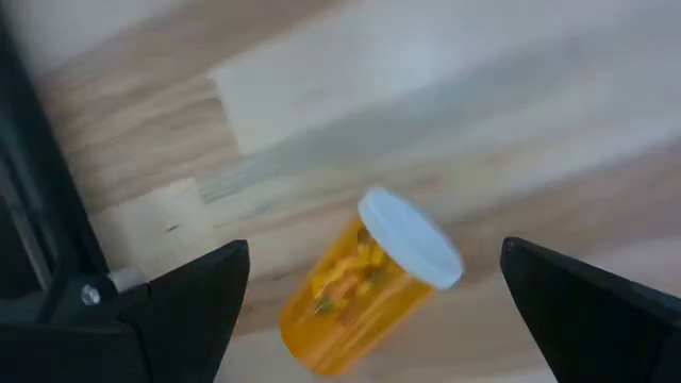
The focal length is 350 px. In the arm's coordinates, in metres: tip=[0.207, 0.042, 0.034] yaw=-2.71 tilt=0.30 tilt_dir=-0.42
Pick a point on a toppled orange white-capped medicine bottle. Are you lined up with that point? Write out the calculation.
Toppled orange white-capped medicine bottle: at (362, 279)
Going straight down, the gripper lands at: (378, 248)
Gap right in the picture ~ -0.006 m
Gap up in the picture ~ -0.014 m
Picture right, in the arm's axes = (cos(yaw), sin(yaw)) = (cos(-2.71), sin(-2.71)) = (-0.908, -0.418)
Picture up, in the arm's axes = (-sin(yaw), cos(yaw)) = (0.418, -0.908)
Move = gap right * picture right + gap up * picture up = -0.006 * (-0.908, -0.418) + (-0.014) * (0.418, -0.908) = (0.000, 0.015) m
Goal = tip + move = (0.207, 0.042) + (0.000, 0.015) = (0.207, 0.057) m
Length of the move = sqrt(0.000**2 + 0.015**2) = 0.015 m
Lined up (within 0.02 m)? 0.015 < 0.02, so yes
